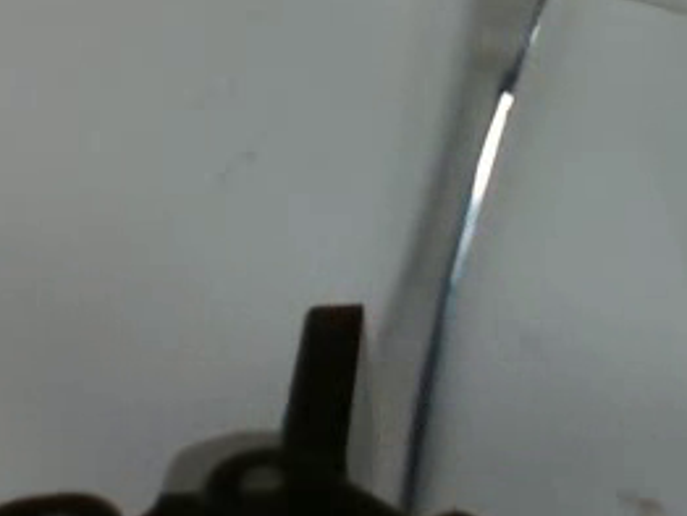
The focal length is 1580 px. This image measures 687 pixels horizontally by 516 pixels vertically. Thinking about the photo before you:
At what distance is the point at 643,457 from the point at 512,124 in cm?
8.2

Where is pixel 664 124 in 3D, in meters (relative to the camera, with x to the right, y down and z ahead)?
(0.074, -0.031, 0.359)

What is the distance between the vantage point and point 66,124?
39.3 centimetres

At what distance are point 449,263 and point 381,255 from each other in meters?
0.017

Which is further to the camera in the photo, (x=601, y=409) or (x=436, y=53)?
(x=436, y=53)

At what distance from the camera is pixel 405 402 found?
358 millimetres

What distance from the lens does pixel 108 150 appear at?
1.276ft

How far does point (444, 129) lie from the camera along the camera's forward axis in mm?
370

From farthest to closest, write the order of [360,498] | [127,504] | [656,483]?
[127,504] → [656,483] → [360,498]

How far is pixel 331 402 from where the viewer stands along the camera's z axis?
0.154 metres

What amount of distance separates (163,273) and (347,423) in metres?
0.234

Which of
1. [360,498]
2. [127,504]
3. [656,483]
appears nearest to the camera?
[360,498]

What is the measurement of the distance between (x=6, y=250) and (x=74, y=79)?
0.045 meters

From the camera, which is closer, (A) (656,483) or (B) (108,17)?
(A) (656,483)

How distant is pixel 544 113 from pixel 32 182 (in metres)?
0.125

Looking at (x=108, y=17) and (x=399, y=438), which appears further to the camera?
(x=108, y=17)

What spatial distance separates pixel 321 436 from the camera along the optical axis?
14.8 centimetres

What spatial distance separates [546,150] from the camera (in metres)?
0.364

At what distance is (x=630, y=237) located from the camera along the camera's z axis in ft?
1.166

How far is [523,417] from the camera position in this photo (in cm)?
35.3

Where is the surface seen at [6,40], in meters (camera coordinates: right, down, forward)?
(-0.084, -0.055, 0.401)

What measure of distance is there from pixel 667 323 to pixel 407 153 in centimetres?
7.2

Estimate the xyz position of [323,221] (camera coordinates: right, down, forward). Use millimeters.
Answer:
(-5, -9, 373)
